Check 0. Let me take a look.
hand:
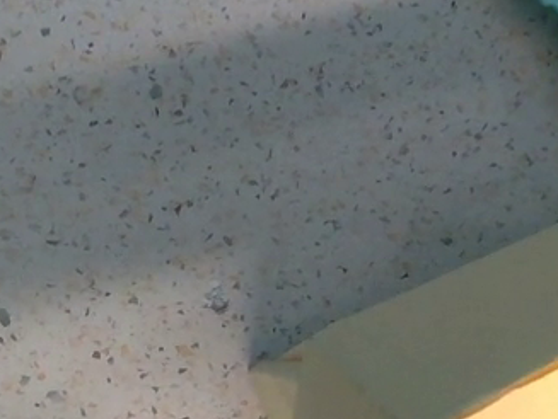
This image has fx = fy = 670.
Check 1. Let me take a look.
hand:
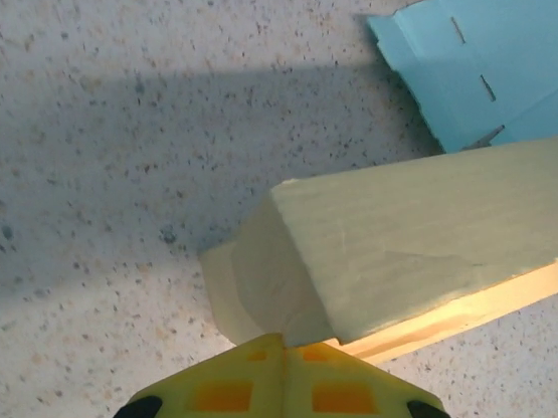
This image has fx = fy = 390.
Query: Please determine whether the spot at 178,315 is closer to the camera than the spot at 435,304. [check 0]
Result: Nope.
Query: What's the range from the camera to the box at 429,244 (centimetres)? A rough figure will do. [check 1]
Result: It's roughly 9 cm from the lens.
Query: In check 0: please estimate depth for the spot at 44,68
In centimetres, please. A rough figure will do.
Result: Somewhere near 22 cm.
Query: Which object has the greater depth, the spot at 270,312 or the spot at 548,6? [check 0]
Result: It's the spot at 548,6.
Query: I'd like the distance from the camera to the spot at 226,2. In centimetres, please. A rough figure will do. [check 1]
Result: I'd say 21 cm.
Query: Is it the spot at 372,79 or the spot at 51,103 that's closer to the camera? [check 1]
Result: the spot at 51,103
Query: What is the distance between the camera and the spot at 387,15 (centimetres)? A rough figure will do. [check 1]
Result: 25 cm.
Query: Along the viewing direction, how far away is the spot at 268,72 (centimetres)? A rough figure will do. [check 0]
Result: Roughly 23 cm.
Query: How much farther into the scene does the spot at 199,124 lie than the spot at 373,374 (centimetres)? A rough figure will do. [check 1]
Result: by 12 cm
